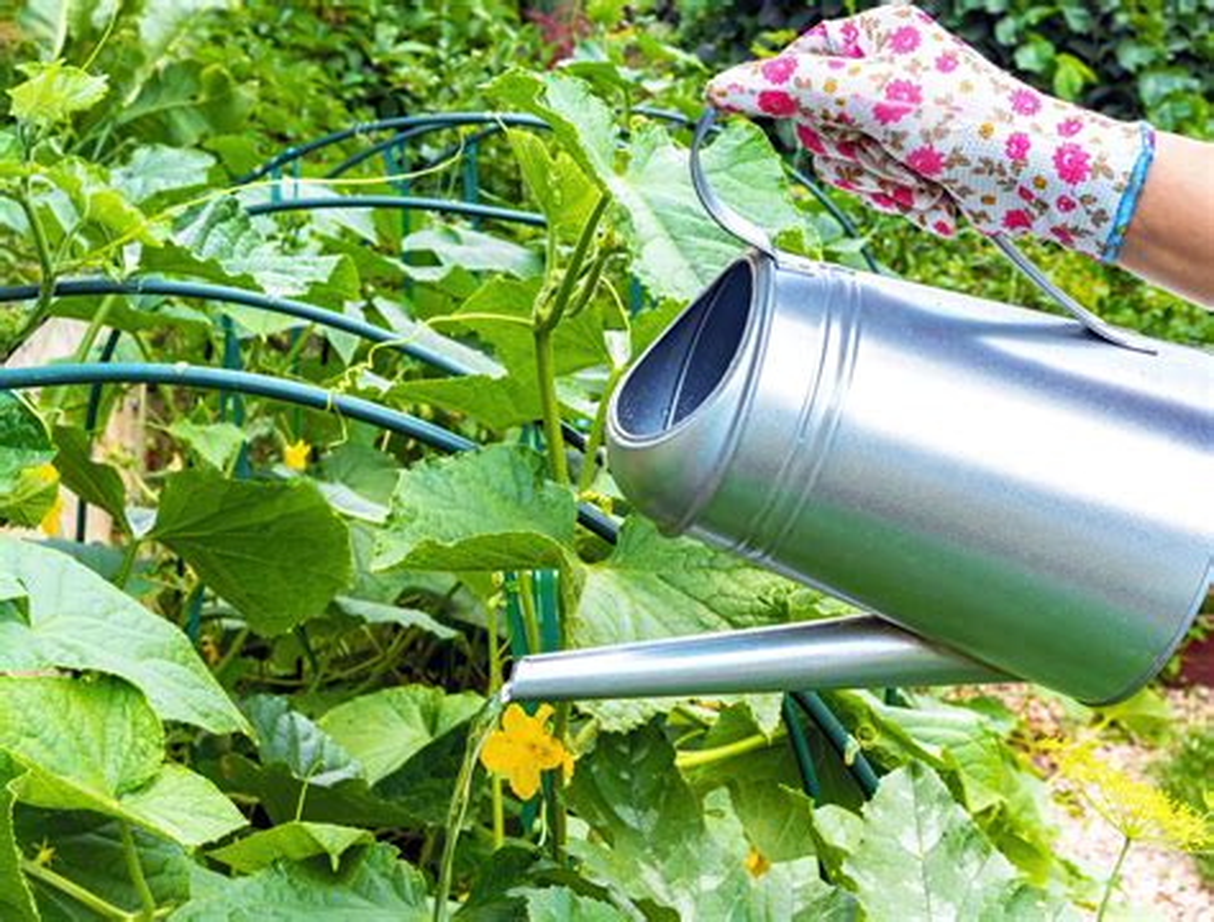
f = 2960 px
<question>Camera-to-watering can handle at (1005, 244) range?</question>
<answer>Approx. 5.0 feet.</answer>
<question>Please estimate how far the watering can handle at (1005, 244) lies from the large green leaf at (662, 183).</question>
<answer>Approx. 1.2 feet.</answer>
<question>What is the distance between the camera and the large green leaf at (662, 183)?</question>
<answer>Approx. 6.0 feet.</answer>
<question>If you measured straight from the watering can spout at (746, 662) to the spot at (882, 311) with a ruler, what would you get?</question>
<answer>Approx. 0.6 feet.</answer>
